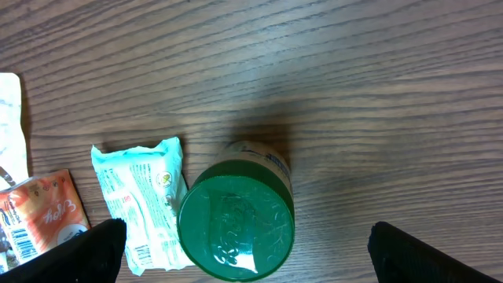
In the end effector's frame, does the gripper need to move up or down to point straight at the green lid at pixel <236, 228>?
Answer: down
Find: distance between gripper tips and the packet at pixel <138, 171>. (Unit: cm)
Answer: 13.5 centimetres
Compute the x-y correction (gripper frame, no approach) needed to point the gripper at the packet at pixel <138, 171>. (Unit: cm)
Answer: left by 8.7 centimetres; down by 3.4 centimetres
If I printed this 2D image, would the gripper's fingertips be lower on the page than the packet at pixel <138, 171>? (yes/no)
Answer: yes
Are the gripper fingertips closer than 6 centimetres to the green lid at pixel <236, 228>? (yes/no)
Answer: yes
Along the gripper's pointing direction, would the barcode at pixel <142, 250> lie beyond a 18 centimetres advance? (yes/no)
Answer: no
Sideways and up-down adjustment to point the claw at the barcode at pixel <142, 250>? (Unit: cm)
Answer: left by 9.6 centimetres; down by 11.2 centimetres
